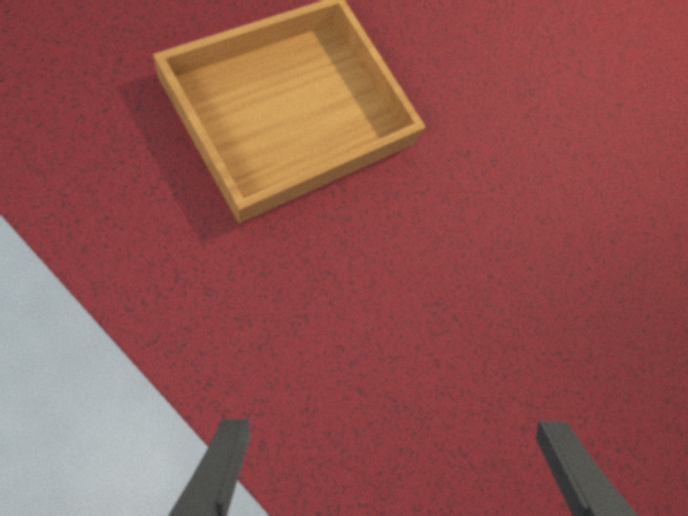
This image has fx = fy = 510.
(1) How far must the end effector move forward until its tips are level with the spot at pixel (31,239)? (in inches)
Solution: 7.9 in.
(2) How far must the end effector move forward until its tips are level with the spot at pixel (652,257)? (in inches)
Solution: 12.3 in.
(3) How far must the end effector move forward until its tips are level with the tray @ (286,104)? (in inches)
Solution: 12.3 in.
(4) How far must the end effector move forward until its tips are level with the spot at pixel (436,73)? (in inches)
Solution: 14.8 in.
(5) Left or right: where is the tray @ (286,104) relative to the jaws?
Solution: Left.
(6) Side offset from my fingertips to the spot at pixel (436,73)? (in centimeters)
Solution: 6.1 cm right.
